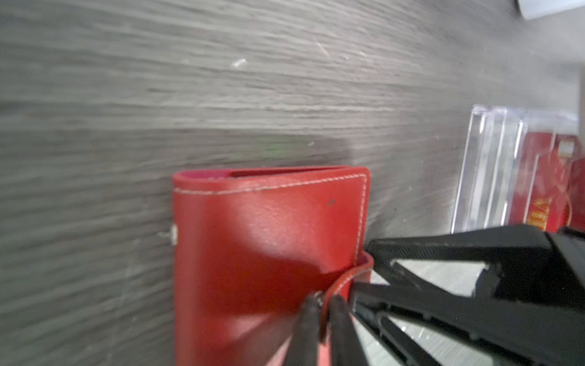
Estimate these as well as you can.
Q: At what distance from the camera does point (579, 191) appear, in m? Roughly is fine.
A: roughly 0.16 meters
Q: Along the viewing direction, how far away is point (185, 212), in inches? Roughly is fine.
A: roughly 3 inches
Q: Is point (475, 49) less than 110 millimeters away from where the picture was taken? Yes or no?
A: no
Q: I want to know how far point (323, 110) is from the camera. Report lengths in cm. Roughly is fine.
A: roughly 10 centimeters
